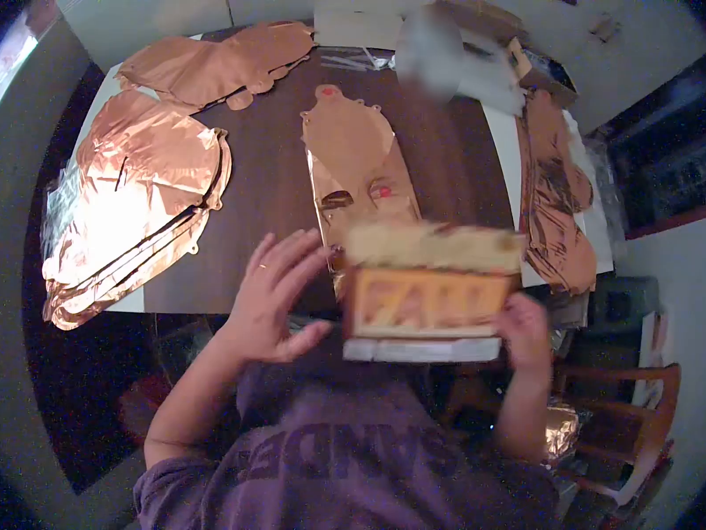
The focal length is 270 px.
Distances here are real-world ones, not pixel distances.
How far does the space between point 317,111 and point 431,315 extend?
320 mm

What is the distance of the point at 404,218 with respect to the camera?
0.334 m

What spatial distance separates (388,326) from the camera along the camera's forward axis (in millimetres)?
292

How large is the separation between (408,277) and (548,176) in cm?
37.9

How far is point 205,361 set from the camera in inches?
9.90

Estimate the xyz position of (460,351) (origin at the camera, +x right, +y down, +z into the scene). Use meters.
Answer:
(0.126, 0.103, 0.292)

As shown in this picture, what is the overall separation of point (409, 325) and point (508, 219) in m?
0.246

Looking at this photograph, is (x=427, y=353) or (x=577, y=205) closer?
(x=427, y=353)

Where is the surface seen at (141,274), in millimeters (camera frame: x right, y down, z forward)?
(-293, 16, 292)

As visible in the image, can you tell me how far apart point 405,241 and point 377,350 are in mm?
124

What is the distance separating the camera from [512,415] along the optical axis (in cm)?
30.5

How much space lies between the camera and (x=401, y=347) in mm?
292

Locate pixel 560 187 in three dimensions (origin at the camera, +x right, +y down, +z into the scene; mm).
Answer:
(406, -148, 399)

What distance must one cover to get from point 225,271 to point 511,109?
56.6 cm

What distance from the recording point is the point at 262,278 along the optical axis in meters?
0.260

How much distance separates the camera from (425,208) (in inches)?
13.93

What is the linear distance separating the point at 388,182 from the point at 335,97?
0.539 feet

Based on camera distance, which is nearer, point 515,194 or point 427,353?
point 427,353

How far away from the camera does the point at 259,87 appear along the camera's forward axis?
34.2 centimetres

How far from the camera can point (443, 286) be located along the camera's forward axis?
0.280 meters
